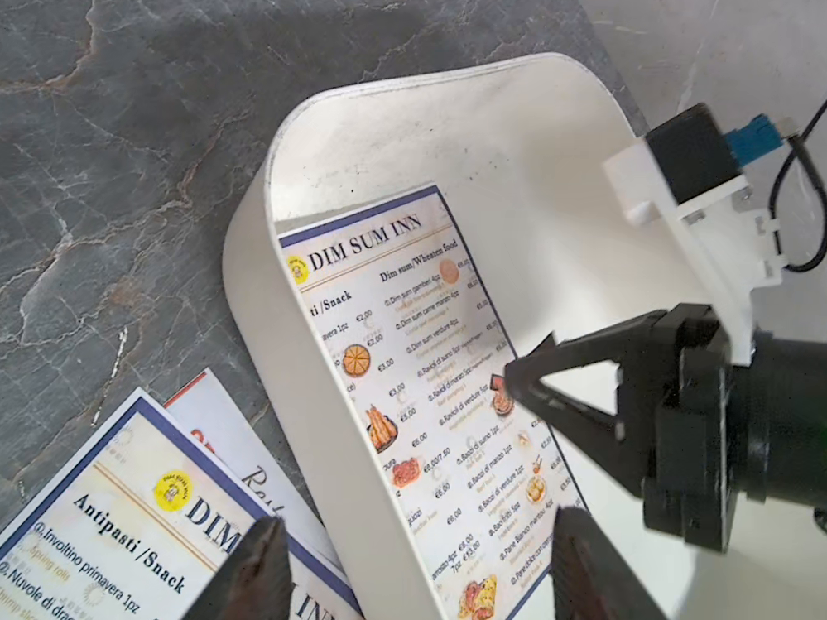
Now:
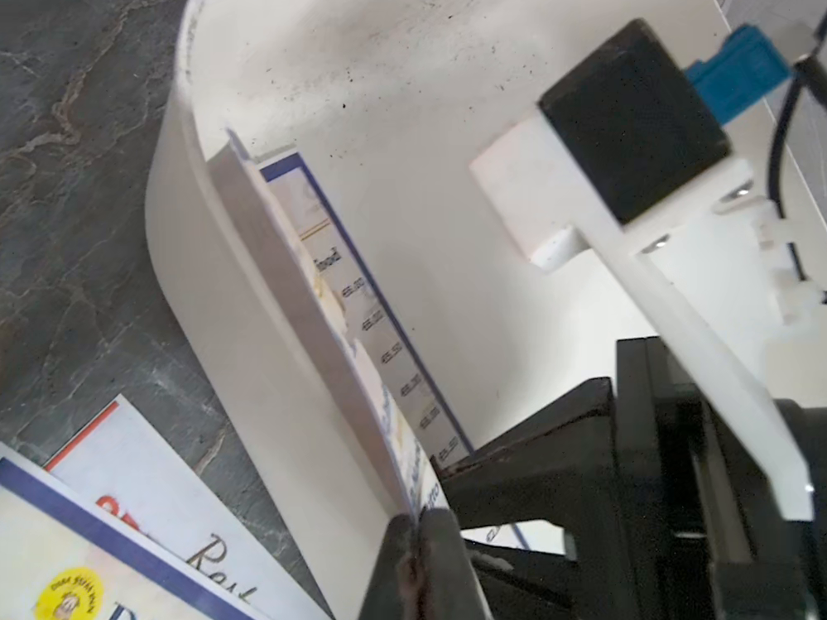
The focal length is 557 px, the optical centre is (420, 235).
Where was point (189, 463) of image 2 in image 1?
[246, 418]
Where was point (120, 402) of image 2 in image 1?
[207, 373]
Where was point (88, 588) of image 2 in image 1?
[184, 484]
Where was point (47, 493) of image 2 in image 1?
[164, 422]
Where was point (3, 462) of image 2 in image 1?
[140, 399]
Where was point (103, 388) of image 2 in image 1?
[198, 362]
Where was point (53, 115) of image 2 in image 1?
[177, 189]
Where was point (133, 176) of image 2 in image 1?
[222, 230]
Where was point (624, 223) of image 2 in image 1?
moved
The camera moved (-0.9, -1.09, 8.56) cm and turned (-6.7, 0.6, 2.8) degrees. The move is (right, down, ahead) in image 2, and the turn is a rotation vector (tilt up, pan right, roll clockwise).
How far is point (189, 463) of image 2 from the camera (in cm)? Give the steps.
Match in image 1: (246, 418)
Lens distortion: small, but non-square pixels can throw off triangulation
Estimated depth ~ 14.9 cm
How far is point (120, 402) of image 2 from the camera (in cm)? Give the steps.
Match in image 1: (207, 373)
Lens distortion: small, but non-square pixels can throw off triangulation
Estimated depth ~ 14.4 cm
